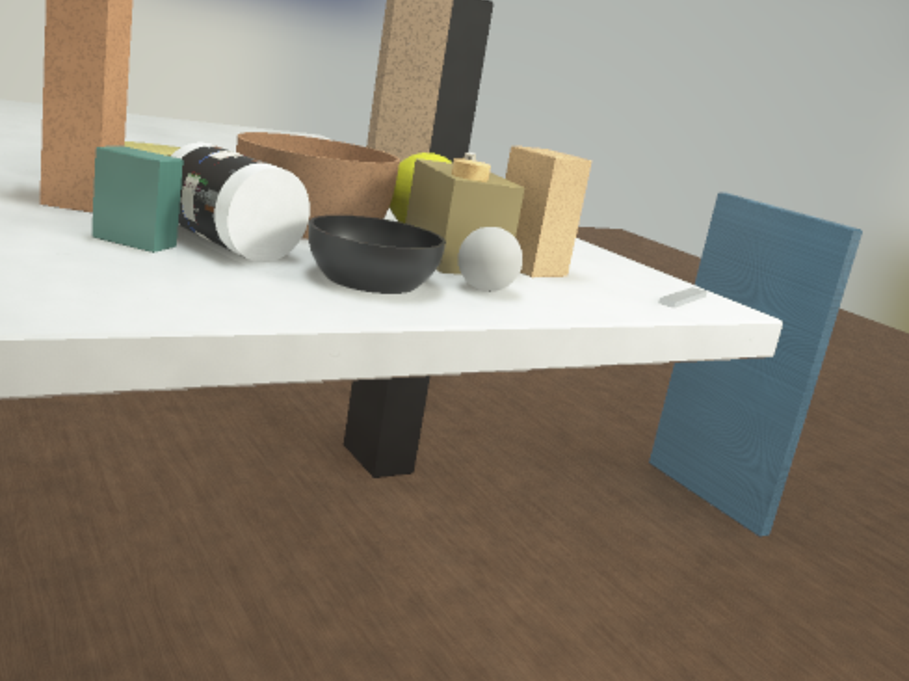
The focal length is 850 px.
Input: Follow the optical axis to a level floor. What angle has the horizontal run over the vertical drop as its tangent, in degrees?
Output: ~72 deg.
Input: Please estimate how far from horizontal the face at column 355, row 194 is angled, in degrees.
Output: ~84 deg.
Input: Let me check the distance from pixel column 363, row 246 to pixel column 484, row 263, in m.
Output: ~0.09 meters.
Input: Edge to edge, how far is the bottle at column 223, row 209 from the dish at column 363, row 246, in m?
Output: ~0.01 meters.
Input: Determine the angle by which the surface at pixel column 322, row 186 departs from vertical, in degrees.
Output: ~5 deg.
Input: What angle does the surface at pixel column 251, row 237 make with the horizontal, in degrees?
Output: ~90 deg.
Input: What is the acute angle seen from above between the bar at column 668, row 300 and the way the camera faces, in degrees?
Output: ~32 deg.
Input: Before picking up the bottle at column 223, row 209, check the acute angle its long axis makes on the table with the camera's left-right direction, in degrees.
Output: ~44 deg.
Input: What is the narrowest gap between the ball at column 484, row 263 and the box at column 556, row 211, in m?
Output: ~0.05 meters.
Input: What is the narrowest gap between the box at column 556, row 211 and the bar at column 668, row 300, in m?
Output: ~0.07 meters.
